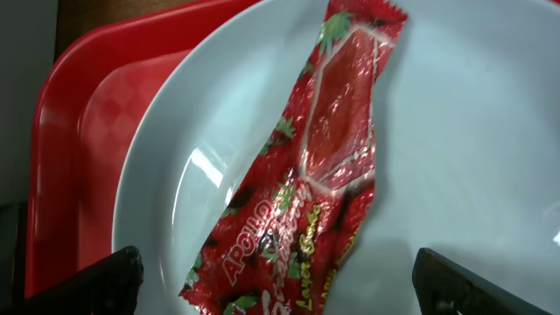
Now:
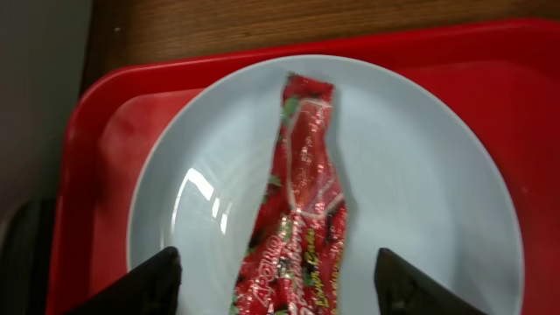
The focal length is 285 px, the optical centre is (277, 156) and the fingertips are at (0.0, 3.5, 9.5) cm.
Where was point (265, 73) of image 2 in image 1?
[302, 2]
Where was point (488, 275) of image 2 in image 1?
out of view
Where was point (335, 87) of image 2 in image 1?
[407, 19]
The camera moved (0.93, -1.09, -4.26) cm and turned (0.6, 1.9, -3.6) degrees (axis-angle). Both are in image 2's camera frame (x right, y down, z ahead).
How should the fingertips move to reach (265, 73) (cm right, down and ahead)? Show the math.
In image 1: (302, 2)
Lens distortion: small
Corrected for the turn = (302, 2) rotated by (-0.6, -1.9, 3.6) degrees = (302, 8)
Parallax in y = 8 − 73 = -65 px
Pixels from centre = 8 − 156 = -148 px
Depth = (focal length × move down − pixels from centre × move ahead) / parallax = (285 × (-1.09) − (-148) × (-4.26)) / (-65) = (-310.65 − 630.48) / (-65) = -941.13 / (-65) = 14.5 cm
Right of the camera = (x − centre x) × depth / focal length = (265 − 277) × 14.5 / 285 = -0.6 cm
Down from the camera = (y − centre y) × depth / focal length = (73 − 156) × 14.5 / 285 = -4.2 cm
From the fingertips = (right, down, depth) − fingertips = (-0.6, -4.2, 14.5) − (0.0, 3.5, 9.5) = (-0.6, -7.7, 5.0) cm
Between the fingers? no
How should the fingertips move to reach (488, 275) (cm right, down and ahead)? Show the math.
In image 1: out of view, so can't triangulate
Estimated depth ≈ 11.9 cm
Right of the camera ≈ 9.0 cm
Down from the camera ≈ 5.0 cm
From the fingertips = (right, down, depth) − fingertips = (9.0, 5.0, 11.9) − (0.0, 3.5, 9.5) = (9.0, 1.5, 2.4) cm
Between the fingers? no
